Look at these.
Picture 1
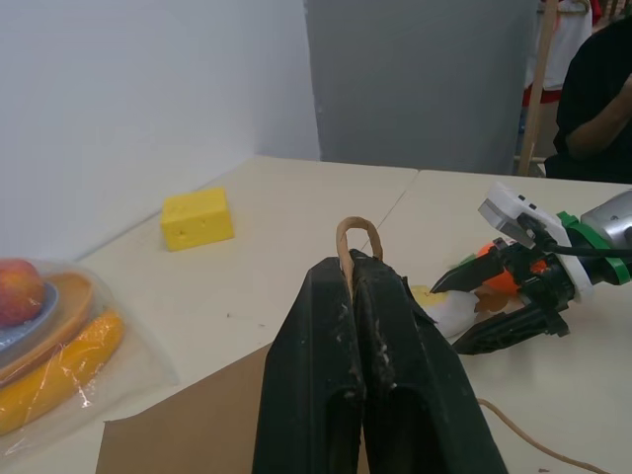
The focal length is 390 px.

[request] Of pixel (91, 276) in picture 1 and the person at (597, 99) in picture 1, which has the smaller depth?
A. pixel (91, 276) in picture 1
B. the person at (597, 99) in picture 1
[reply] A
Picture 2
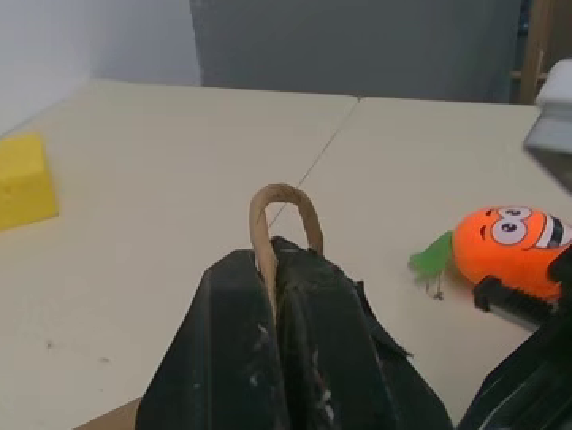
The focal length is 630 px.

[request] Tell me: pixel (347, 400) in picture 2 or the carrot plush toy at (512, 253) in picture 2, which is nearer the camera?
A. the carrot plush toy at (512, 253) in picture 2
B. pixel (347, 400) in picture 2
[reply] B
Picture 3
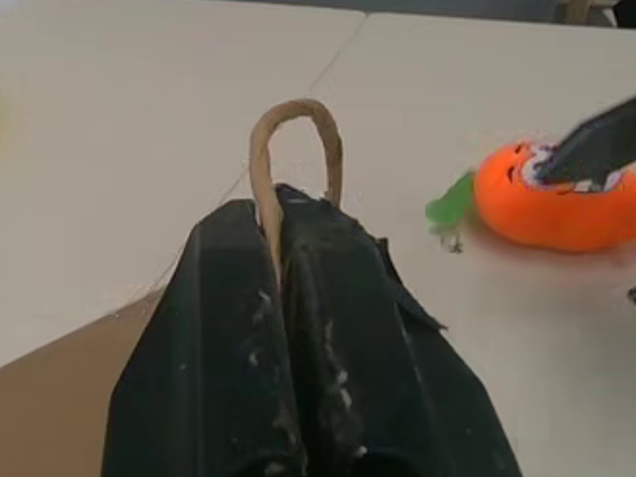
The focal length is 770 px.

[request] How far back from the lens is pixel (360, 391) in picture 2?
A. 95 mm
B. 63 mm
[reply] B
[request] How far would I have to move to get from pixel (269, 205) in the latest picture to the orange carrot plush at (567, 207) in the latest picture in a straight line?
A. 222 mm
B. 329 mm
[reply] B
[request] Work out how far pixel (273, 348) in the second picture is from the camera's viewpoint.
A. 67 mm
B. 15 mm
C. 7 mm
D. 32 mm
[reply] A
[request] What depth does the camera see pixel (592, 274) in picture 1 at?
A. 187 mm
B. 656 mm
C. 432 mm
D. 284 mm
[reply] D
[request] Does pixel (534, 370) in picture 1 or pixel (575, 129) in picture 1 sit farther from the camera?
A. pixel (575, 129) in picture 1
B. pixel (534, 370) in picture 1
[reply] A
